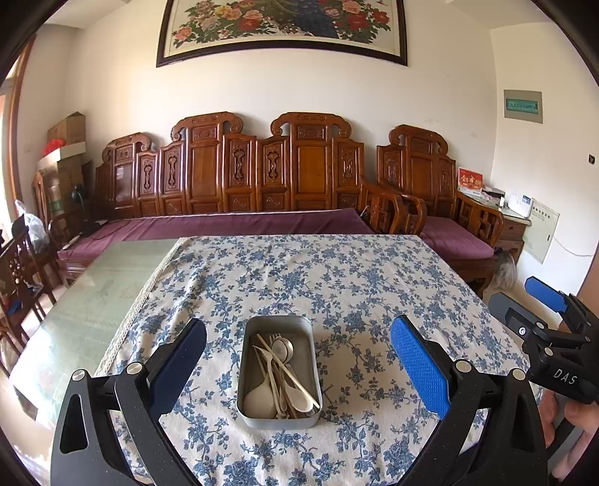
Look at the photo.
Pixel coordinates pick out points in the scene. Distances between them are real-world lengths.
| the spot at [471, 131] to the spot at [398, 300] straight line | 181.2 cm. |
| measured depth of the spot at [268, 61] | 111.5 cm. |
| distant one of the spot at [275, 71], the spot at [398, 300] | The spot at [275, 71]. |
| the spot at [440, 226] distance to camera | 128.1 cm. |
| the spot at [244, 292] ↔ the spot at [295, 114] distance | 122.4 cm. |
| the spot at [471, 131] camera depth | 130.9 cm. |
